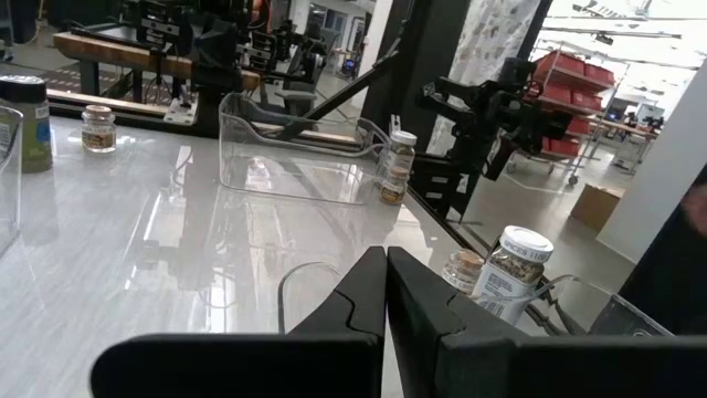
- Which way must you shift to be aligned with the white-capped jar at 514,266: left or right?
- right
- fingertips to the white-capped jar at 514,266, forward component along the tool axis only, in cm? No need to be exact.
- 18 cm
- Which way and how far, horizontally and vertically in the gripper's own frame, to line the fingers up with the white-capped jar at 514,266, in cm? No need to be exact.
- right 13 cm and down 11 cm
